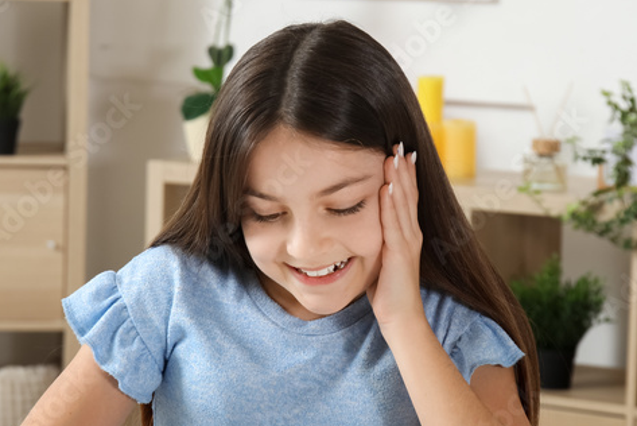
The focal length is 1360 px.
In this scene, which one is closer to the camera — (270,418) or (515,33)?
(270,418)

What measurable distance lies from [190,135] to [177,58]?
1.49 ft

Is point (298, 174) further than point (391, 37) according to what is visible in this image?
No

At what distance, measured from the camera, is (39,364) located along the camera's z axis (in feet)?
11.7

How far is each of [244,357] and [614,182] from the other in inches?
52.8

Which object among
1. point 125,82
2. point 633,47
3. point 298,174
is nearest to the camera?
point 298,174

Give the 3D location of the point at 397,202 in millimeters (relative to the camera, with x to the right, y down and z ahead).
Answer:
(82, -10, 1397)

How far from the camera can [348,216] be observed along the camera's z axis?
1.38m

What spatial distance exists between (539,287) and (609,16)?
670mm

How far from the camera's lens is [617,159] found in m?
2.77

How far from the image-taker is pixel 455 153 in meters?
2.92

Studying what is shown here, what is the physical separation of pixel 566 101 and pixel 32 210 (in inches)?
50.8

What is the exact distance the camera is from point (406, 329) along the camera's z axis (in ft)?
4.51

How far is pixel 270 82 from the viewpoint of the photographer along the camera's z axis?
1391 mm

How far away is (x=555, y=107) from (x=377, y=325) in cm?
165

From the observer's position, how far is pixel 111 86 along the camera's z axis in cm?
356

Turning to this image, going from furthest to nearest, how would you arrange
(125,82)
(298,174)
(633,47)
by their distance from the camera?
1. (125,82)
2. (633,47)
3. (298,174)

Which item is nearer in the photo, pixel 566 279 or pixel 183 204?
pixel 183 204

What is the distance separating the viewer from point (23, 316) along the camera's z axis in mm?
3312

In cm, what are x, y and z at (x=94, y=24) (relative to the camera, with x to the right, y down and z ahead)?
(-58, -49, 354)

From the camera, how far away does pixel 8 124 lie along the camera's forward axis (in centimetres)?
332

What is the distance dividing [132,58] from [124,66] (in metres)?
0.03

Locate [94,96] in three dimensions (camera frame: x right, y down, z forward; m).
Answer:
(-0.58, -0.30, 3.56)
